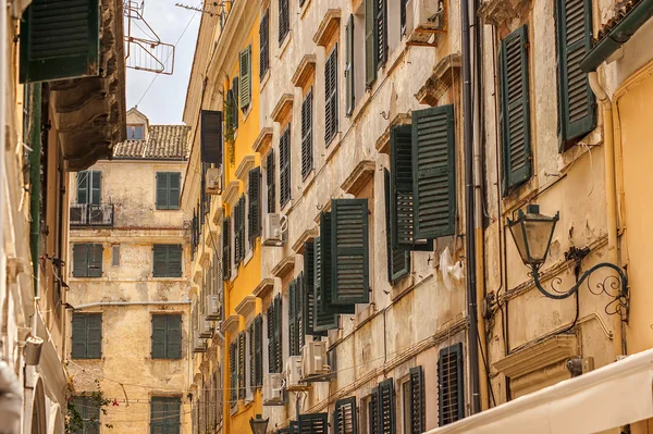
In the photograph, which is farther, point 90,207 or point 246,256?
point 90,207

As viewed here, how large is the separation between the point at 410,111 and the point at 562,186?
460 cm

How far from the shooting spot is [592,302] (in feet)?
37.4

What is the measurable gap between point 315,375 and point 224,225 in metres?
13.2

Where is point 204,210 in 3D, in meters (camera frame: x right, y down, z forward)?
(-3.37, -0.18, 40.69)

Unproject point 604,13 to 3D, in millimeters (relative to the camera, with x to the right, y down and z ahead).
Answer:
(2097, -1535, 11141)

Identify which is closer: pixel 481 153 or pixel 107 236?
pixel 481 153

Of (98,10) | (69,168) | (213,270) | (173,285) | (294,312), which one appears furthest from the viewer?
(173,285)

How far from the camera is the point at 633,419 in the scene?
833 cm

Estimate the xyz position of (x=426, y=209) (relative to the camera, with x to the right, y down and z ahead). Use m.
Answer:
(1.02, -0.08, 15.14)

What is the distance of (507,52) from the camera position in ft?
44.0

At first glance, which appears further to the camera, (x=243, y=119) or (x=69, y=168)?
(x=243, y=119)

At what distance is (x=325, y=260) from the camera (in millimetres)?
20031

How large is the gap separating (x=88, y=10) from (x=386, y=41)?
24.5 feet

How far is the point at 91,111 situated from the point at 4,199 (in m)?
7.82

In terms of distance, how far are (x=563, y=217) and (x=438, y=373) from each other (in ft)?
13.0

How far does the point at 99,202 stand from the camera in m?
50.6

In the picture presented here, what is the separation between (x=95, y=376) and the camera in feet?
159

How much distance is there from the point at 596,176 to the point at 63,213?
1023 cm

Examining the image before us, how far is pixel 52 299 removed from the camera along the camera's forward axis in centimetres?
1738

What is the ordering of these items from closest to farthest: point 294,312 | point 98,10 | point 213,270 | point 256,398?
point 98,10, point 294,312, point 256,398, point 213,270

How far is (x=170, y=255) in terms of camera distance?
1975 inches

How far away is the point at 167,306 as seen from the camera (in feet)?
162
